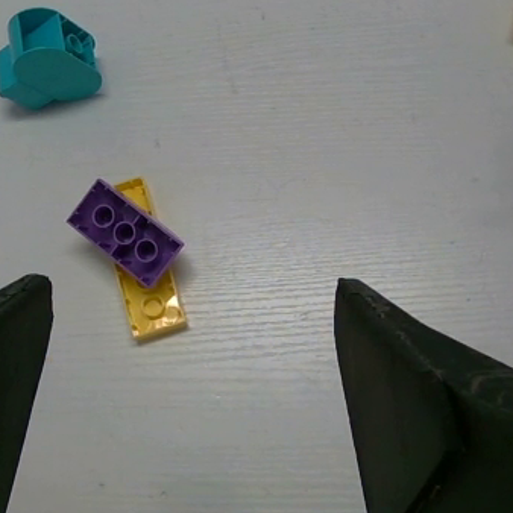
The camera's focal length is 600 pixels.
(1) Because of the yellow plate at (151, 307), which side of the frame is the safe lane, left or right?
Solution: right
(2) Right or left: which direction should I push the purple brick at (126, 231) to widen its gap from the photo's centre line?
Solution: left
